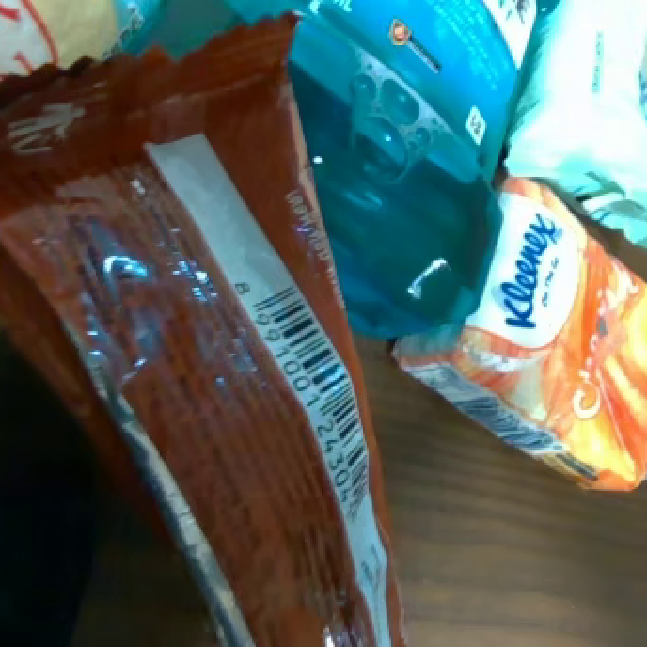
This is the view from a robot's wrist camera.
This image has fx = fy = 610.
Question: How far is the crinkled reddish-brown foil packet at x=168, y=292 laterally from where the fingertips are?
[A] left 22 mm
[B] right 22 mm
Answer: A

